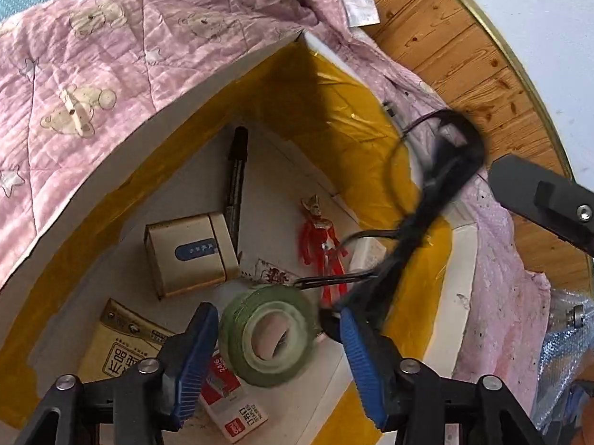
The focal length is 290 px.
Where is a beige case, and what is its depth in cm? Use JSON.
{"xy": [188, 254], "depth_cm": 17.1}
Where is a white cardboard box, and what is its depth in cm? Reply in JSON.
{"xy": [202, 107], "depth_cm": 15.0}
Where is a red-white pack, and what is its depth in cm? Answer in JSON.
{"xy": [236, 411], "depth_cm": 18.5}
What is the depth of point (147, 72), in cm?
22.9
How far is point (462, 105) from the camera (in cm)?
41.8
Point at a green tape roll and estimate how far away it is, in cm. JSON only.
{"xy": [267, 335], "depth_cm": 12.3}
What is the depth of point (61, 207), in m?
0.084
